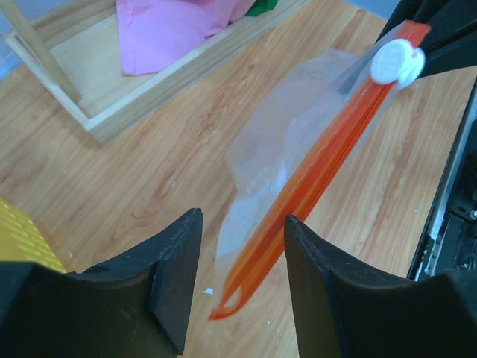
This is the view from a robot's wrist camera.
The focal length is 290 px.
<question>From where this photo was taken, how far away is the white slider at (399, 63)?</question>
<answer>In this image, the depth of the white slider at (399, 63) is roughly 98mm.</answer>
